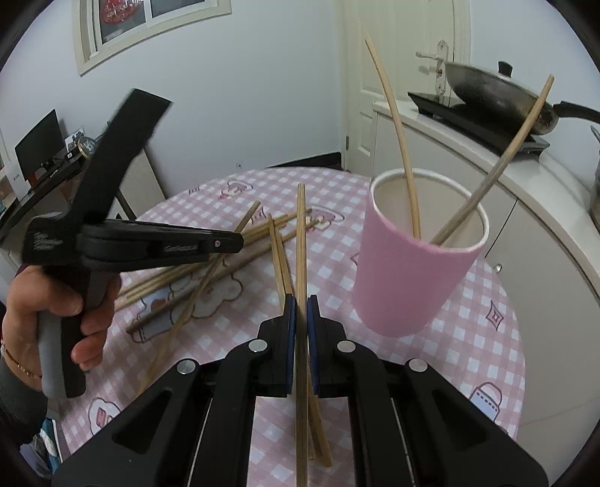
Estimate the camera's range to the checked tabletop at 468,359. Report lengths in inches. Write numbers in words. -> Six inches.
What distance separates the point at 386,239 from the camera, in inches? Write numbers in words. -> Five inches.
